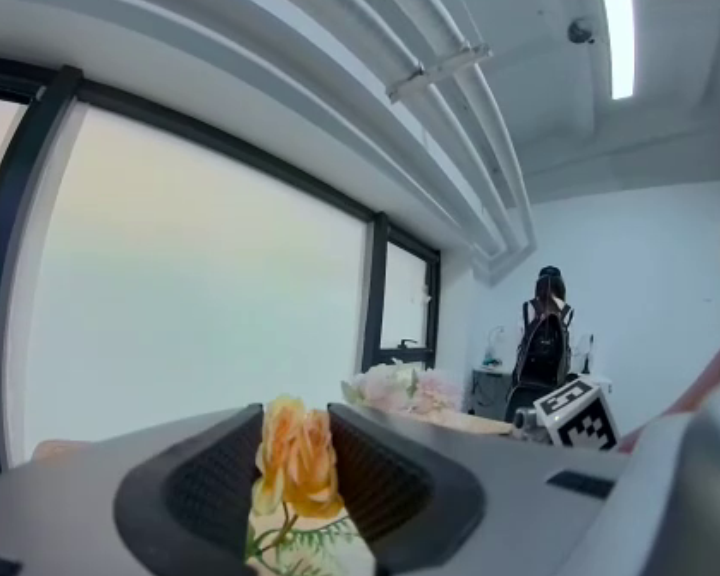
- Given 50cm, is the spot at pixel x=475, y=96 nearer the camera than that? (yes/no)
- No
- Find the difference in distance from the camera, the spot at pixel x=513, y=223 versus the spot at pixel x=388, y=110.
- The spot at pixel x=513, y=223 sits 115.8cm further back.
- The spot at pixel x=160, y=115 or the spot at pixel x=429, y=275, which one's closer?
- The spot at pixel x=160, y=115 is nearer.
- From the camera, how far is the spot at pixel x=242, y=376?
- 98.4cm or so.
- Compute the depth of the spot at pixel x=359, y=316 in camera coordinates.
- Maybe 158.9cm.
